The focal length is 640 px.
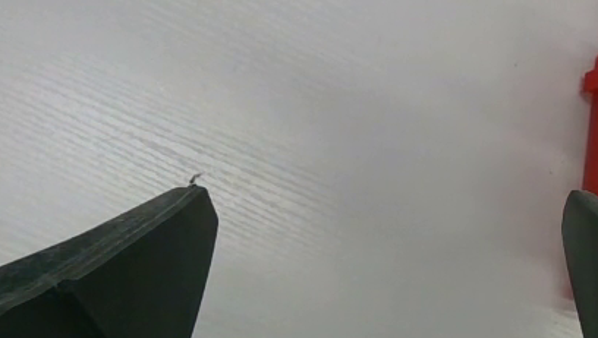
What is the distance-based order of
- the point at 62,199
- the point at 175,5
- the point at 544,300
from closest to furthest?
the point at 62,199, the point at 175,5, the point at 544,300

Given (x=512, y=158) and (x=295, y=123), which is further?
(x=512, y=158)

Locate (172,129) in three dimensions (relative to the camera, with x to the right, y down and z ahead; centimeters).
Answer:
(-6.1, -2.0, 33.1)

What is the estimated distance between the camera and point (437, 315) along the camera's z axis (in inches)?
13.78

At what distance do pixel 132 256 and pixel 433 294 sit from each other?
0.865ft

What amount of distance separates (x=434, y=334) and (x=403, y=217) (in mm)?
66

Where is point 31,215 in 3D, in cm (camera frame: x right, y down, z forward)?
(-11.9, 2.1, 31.3)

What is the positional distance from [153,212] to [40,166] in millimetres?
208

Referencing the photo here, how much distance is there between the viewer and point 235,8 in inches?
13.66

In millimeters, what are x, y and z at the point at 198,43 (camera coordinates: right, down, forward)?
(-51, -66, 340)

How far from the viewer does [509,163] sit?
1.226 feet

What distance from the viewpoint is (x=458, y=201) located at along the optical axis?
0.362 meters

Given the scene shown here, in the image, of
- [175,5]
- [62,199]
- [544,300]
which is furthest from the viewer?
[544,300]

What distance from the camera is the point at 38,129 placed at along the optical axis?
1.043ft

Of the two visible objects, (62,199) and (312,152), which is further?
(312,152)

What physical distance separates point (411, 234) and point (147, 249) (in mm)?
251

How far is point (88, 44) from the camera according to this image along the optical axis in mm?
328

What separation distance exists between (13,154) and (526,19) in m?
0.299

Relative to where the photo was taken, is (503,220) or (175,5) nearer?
(175,5)

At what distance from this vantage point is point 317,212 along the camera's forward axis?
343mm

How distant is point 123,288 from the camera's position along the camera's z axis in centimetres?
11.2

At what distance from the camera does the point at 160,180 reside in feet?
1.072

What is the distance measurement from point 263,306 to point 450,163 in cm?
13.2
